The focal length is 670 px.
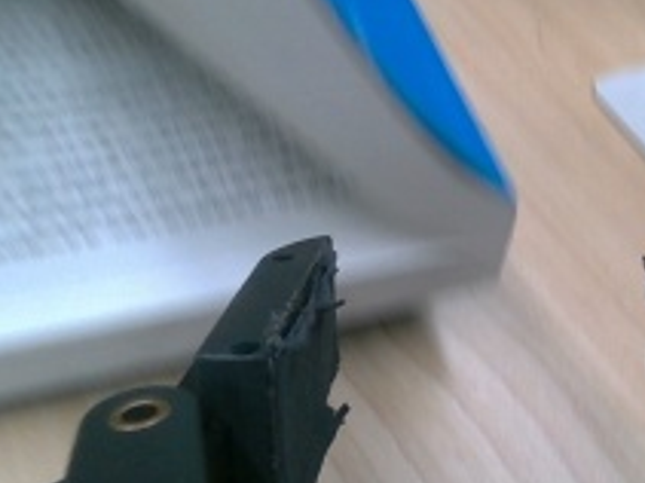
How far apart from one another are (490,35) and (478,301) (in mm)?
122

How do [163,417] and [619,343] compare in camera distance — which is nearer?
[163,417]

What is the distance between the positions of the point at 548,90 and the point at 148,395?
203 mm

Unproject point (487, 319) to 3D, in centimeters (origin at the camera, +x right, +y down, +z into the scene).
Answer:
(4.5, 2.1, 17.6)

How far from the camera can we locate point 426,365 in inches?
6.60

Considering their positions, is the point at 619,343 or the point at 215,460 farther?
the point at 619,343

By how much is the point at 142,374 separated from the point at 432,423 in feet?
0.227

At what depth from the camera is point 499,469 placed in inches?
6.03

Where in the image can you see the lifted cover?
[389,41]

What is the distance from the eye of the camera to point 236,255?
17.5 cm

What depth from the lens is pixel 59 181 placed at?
0.185m

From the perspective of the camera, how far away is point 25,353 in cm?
15.9

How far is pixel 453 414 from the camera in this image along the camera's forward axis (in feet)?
0.527

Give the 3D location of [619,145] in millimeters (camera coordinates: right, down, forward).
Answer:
(104, -34, 221)

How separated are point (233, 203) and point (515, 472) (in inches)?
3.91

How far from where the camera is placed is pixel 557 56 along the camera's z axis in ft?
0.810

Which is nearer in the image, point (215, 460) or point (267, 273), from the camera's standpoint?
point (215, 460)

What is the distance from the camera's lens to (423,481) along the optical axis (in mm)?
151
